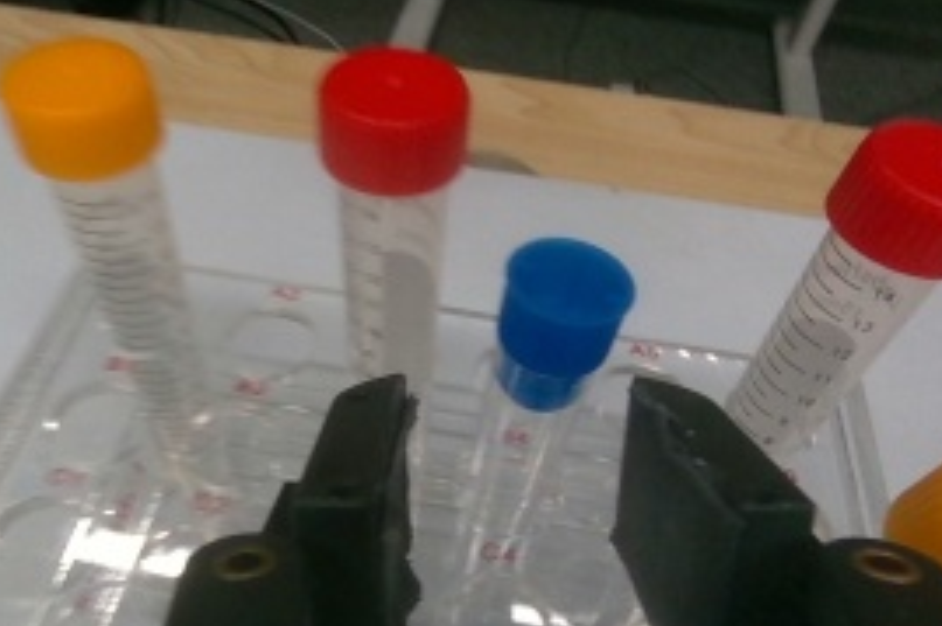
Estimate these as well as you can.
Q: will need to grip the orange cap @ column 78, row 96, how wide is it
Answer in inches. Leave out the unit.
A: 0.7
Q: The orange cap @ column 78, row 96 — depth in inches? Leave out the unit.
A: 4.1
